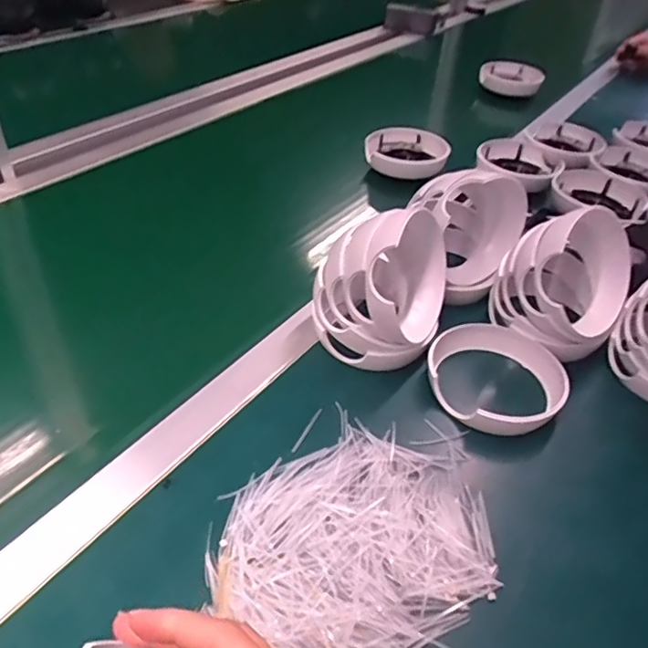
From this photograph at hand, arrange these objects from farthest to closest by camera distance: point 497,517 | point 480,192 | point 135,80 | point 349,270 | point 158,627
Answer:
point 135,80 > point 480,192 > point 349,270 > point 497,517 > point 158,627

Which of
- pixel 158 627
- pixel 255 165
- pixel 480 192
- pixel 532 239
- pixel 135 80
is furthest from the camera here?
pixel 135 80

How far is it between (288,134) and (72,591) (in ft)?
3.551

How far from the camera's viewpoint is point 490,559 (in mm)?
392

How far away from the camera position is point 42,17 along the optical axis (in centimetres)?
126.9

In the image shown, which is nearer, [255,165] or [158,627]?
[158,627]

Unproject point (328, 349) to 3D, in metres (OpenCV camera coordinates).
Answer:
(0.004, 0.023, 0.537)

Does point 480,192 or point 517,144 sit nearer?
point 480,192

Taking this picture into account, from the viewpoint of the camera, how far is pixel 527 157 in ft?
2.873

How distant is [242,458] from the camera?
0.447 m

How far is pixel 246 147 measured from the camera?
4.171ft

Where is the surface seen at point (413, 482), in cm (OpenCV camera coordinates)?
(6.7, 11.8, 43.3)

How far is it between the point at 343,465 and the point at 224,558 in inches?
4.37

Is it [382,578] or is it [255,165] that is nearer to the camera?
[382,578]

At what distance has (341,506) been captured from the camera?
0.412 meters

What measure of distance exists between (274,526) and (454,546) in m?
0.125

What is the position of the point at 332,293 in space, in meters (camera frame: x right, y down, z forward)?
(0.008, -0.026, 0.503)

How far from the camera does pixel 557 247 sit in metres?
0.489

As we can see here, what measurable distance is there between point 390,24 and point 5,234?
3.793 ft

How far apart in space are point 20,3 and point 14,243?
68.8 cm

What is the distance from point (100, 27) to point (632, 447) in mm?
1425

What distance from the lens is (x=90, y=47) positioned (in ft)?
4.440

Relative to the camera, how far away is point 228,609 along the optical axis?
0.355 metres
